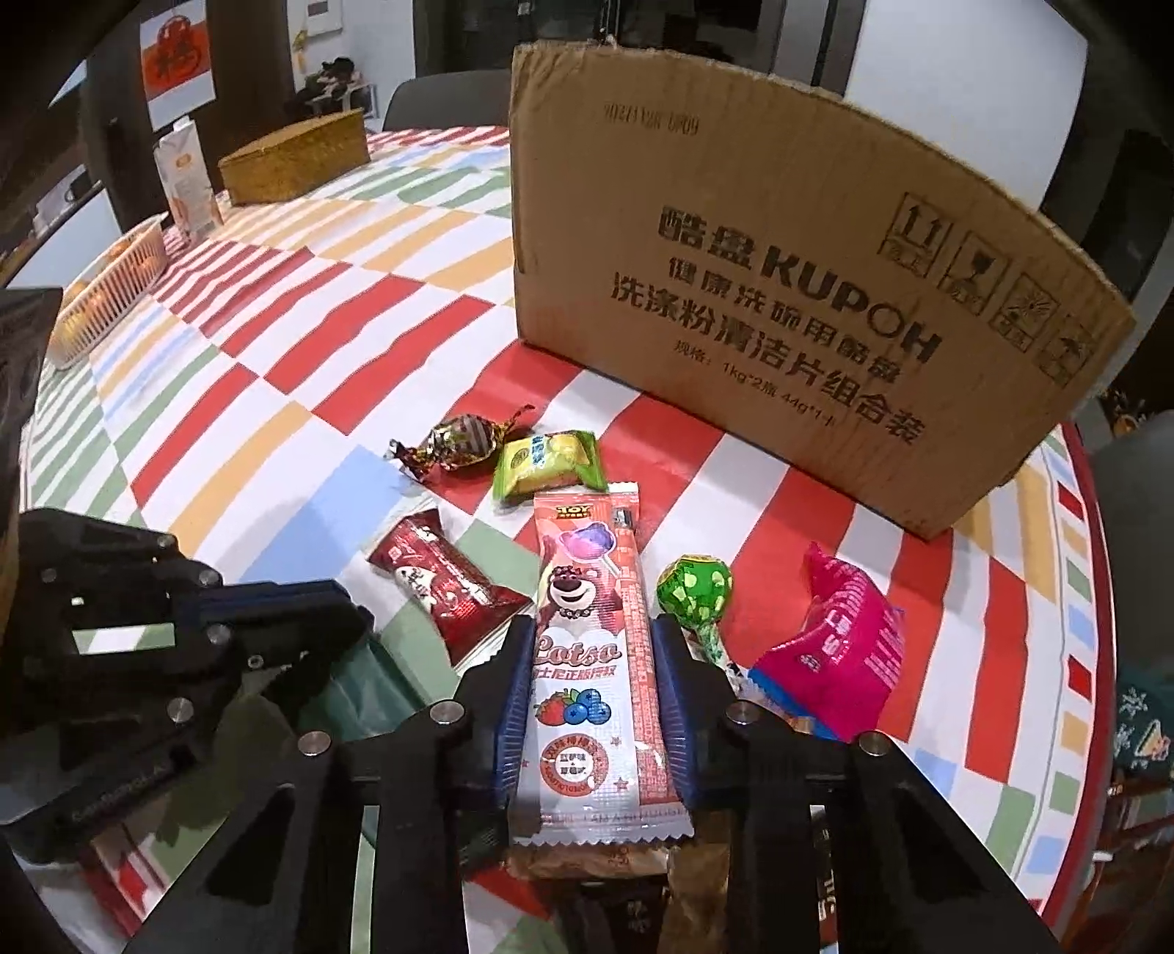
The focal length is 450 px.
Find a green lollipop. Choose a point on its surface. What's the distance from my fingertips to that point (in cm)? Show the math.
Where the fingertips would meet: pixel (597, 630), depth ≈ 12.9 cm
Green lollipop: pixel (694, 584), depth ≈ 13.9 cm
Forward = object depth - fingertip depth = 13.9 - 12.9 = 1.0 cm
Right of the fingertips ≈ 3.1 cm
Down from the fingertips ≈ -1.2 cm
Straight-line distance = √(forward² + right² + down²) = √(1.0² + 3.1² + (-1.2)²) = 3.5 cm
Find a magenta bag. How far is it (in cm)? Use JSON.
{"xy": [843, 646], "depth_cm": 12.1}
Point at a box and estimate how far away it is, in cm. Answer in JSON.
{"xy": [770, 243], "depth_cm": 11.9}
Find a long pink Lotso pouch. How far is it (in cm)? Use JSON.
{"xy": [587, 623], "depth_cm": 11.6}
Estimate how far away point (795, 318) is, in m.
0.14
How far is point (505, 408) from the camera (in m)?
0.20
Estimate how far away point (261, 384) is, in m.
0.21
